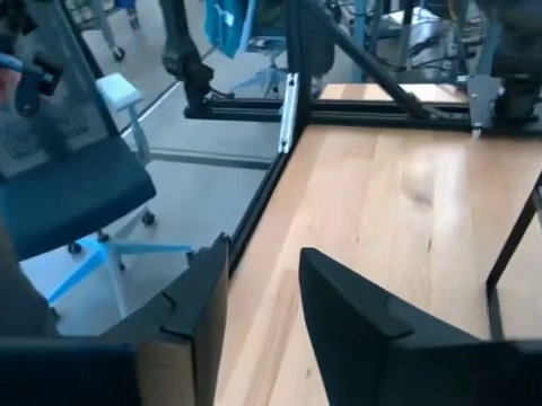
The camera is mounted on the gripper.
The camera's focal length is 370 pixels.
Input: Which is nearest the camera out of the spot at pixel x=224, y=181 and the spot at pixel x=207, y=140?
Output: The spot at pixel x=224, y=181
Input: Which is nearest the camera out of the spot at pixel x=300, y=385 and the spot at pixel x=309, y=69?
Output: The spot at pixel x=300, y=385
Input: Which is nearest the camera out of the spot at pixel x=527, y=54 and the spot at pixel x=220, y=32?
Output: The spot at pixel x=527, y=54
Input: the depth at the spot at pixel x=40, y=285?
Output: About 5.1 ft
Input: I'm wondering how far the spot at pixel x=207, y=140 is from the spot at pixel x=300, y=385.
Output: About 7.1 ft
